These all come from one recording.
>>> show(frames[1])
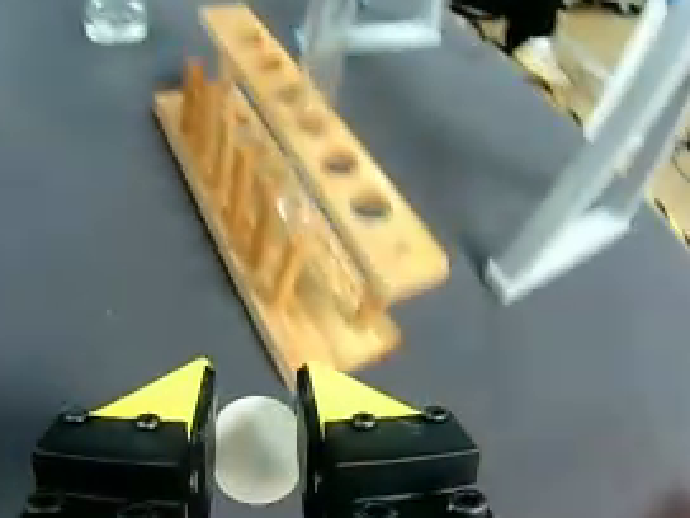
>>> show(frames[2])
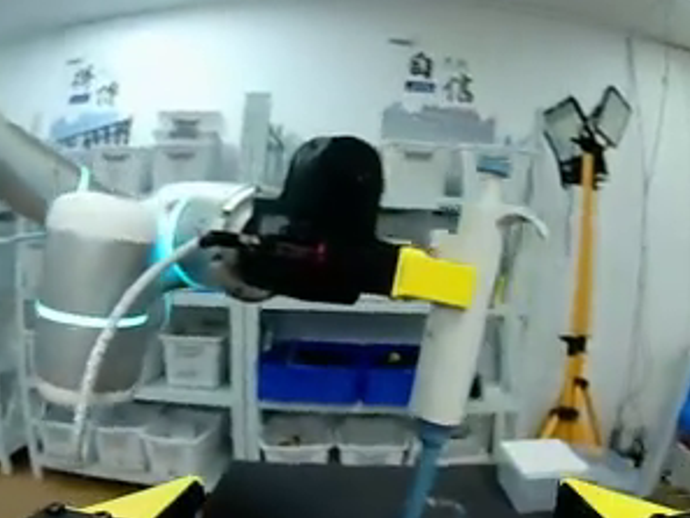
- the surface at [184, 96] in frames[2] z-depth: 2523mm
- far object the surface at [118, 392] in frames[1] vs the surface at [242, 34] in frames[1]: the surface at [242, 34] in frames[1]
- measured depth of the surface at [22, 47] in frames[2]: 2600mm
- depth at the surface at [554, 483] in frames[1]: 278mm
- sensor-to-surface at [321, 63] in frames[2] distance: 2496mm
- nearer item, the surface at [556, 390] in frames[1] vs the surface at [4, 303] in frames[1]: the surface at [4, 303] in frames[1]
